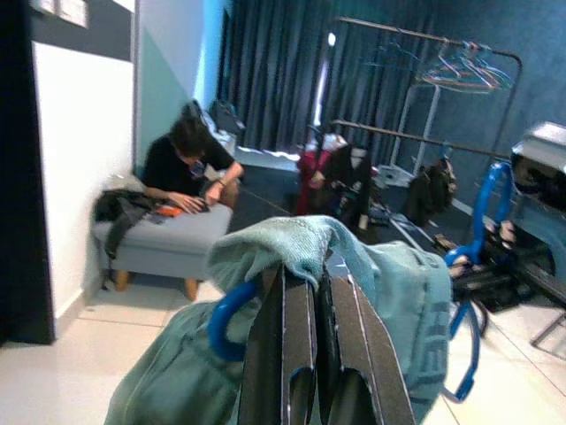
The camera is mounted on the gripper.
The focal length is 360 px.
Guess how far the surface at x=22, y=42 is from the lens. -> 963 millimetres
From the camera's viewpoint, is the surface at x=408, y=402 closer in than the surface at x=432, y=384? -> yep
What is the depth value of the surface at x=316, y=364? -> 75 millimetres
